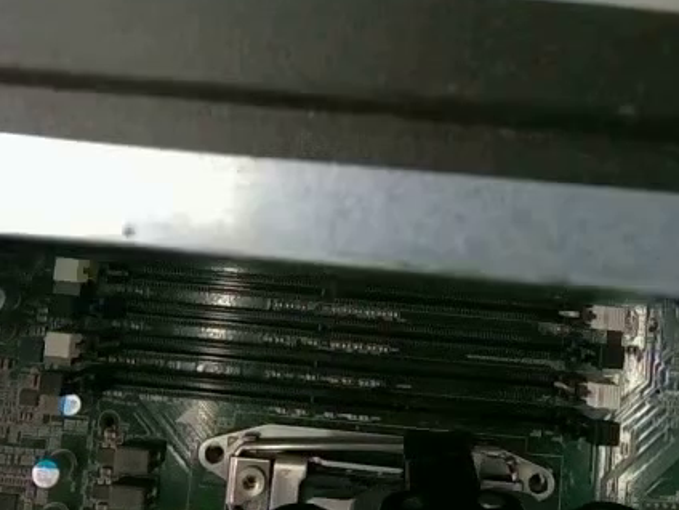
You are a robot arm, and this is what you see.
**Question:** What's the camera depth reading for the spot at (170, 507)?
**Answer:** I'd estimate 192 millimetres.

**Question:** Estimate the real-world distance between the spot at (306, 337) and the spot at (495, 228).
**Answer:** It comes to 152 millimetres.

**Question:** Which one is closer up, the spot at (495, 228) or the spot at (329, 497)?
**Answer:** Pretty sure it's the spot at (495, 228).

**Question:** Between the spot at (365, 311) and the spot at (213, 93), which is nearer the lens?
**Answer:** It looks like the spot at (213, 93) is nearer.

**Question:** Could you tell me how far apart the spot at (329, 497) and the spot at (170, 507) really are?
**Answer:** That's roughly 47 millimetres.

